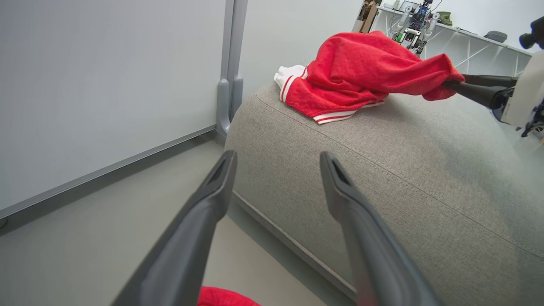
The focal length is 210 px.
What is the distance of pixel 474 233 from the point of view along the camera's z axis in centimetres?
24.4

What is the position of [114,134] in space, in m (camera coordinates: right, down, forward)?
(-0.361, -0.026, 0.457)

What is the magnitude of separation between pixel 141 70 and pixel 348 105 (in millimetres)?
428

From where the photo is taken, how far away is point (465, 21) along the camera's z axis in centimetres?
265.6

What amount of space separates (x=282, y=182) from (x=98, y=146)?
0.413 metres

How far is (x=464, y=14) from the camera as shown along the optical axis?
2642 mm

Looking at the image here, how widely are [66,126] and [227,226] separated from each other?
0.390 meters

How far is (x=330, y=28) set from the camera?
105.5 cm

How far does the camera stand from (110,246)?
1.360ft

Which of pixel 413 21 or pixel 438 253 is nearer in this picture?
pixel 438 253

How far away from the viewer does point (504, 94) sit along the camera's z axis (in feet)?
0.777

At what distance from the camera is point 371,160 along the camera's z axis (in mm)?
295

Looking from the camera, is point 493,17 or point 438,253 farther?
point 493,17

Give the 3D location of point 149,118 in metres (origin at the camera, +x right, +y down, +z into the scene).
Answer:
(-0.311, -0.067, 0.512)

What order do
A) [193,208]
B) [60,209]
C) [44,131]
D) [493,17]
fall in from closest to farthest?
[193,208] < [44,131] < [60,209] < [493,17]

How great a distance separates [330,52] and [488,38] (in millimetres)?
3632

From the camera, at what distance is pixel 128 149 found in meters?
0.504

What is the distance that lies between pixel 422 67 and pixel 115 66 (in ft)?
1.745

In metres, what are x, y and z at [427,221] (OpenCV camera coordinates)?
(0.195, 0.097, 0.261)

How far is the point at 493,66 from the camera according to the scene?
8.517 feet

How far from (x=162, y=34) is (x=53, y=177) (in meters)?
0.369

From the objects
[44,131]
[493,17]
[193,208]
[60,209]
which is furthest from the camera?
[493,17]

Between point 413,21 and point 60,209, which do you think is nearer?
point 60,209
